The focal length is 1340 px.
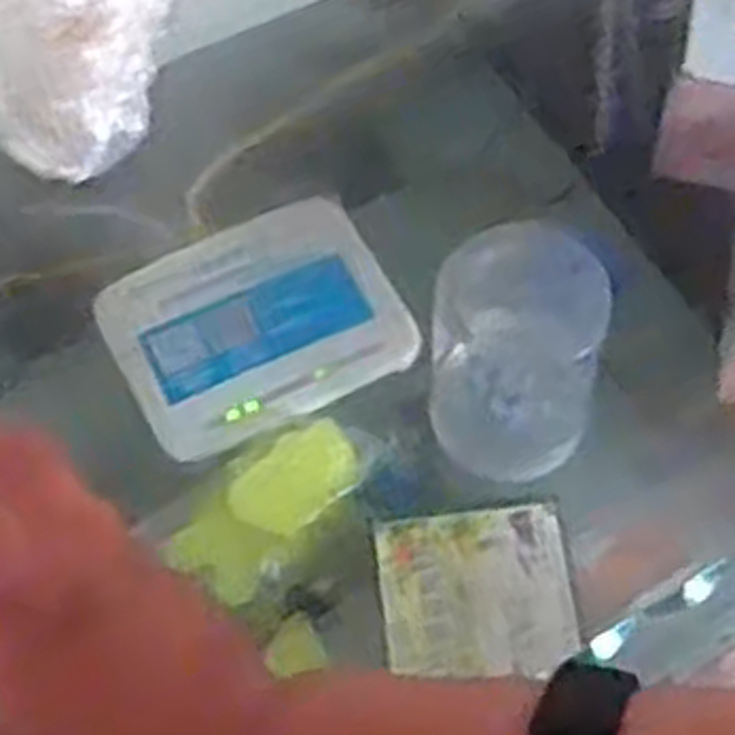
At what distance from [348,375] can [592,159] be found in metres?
0.22

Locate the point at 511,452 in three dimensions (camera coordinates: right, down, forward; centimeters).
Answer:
(7.8, 4.6, 72.1)

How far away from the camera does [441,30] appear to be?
31.77 inches

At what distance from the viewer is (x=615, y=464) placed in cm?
74.8

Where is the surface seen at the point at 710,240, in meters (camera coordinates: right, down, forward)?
(0.208, -0.077, 0.797)

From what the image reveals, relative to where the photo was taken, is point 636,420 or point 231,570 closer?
point 231,570

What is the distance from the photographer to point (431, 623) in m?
0.63

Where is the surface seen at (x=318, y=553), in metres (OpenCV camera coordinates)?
(-0.024, 0.093, 0.678)

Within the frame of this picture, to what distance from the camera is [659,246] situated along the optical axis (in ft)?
2.66

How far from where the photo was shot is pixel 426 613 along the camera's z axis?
0.63m

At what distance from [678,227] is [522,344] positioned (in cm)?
16.8

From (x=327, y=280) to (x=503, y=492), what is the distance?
0.15m

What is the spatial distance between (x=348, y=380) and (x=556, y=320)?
0.12 m

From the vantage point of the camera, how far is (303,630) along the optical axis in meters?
0.67

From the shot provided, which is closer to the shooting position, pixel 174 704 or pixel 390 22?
pixel 174 704

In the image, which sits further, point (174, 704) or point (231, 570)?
point (231, 570)

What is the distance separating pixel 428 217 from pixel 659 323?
0.18 metres

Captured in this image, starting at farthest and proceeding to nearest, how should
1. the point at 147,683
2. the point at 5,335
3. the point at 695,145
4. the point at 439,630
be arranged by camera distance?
1. the point at 5,335
2. the point at 695,145
3. the point at 439,630
4. the point at 147,683

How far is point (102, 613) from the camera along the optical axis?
370 millimetres

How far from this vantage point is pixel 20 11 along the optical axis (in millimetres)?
541

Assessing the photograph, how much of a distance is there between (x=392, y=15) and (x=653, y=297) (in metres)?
0.24

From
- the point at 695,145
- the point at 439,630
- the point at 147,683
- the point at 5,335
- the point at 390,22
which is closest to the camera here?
the point at 147,683

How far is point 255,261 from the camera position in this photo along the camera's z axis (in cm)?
74.4
